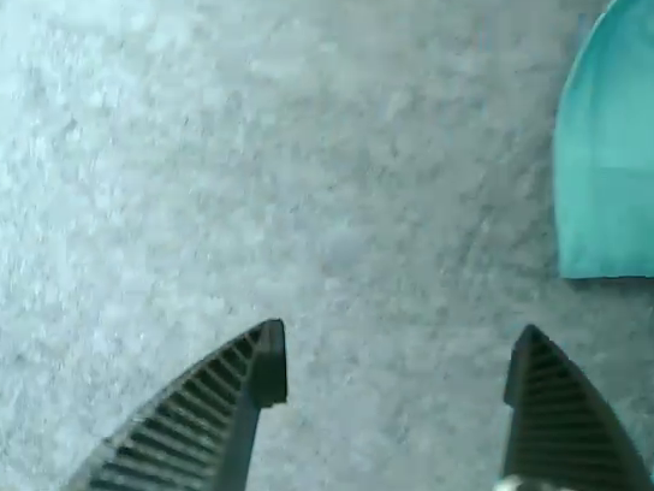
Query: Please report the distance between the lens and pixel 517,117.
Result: 28.4 cm.
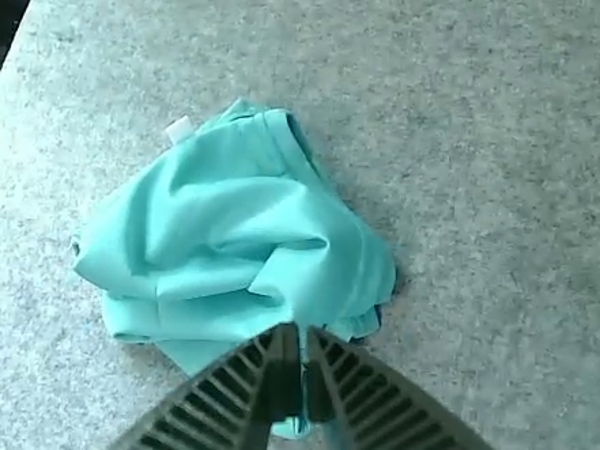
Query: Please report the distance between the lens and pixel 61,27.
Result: 46.7 cm.
